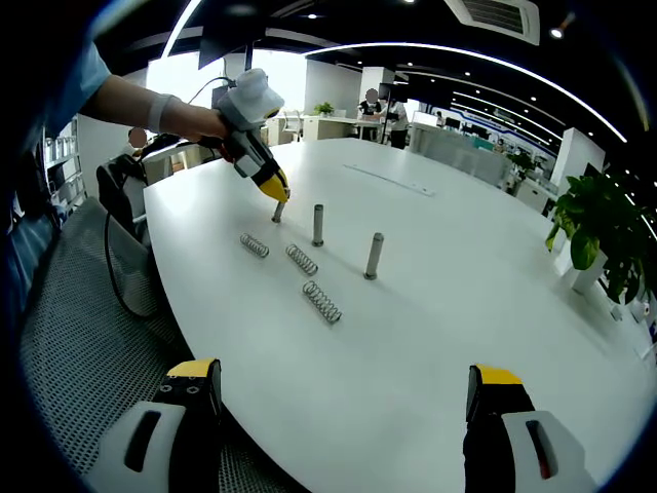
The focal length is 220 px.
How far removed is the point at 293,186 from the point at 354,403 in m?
0.450

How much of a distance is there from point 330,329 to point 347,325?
0.059ft

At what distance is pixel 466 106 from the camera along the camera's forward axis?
366.3 centimetres

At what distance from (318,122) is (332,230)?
3.593 meters

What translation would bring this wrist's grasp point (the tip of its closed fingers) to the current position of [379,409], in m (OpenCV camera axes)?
(0.029, 0.057, 0.018)

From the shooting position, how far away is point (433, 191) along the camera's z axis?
0.549 meters

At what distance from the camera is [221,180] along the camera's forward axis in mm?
504

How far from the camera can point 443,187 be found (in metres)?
0.601

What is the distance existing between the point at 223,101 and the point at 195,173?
20.26 inches

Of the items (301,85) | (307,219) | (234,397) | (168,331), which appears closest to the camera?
(234,397)

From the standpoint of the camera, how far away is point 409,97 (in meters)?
2.341

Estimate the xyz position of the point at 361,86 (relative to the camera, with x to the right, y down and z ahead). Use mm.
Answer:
(562, -4212, 3967)

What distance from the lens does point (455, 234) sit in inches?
14.57

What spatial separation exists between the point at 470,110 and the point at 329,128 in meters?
3.789

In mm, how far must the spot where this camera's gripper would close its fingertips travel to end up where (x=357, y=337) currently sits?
74

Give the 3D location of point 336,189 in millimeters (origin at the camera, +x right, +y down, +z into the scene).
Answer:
(-5, -162, 471)

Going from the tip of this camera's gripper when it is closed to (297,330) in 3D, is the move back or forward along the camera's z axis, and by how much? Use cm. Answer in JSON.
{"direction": "forward", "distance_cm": 7.2}

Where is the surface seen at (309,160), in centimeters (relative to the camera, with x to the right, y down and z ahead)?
(-9.6, -33.6, 66.5)

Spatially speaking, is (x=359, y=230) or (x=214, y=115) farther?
(x=359, y=230)

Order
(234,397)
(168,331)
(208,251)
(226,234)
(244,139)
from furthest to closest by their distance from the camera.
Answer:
(226,234)
(208,251)
(244,139)
(168,331)
(234,397)

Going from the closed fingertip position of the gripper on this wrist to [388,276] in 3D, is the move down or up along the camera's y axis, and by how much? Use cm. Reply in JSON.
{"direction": "up", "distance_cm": 4.3}

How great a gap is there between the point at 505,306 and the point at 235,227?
0.430 meters

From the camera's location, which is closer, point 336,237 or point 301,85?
point 336,237

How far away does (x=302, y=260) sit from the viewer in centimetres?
26.4

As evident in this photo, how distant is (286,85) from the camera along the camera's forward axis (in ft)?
10.392

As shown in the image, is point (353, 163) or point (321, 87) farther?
point (321, 87)

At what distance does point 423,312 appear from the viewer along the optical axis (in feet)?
0.738
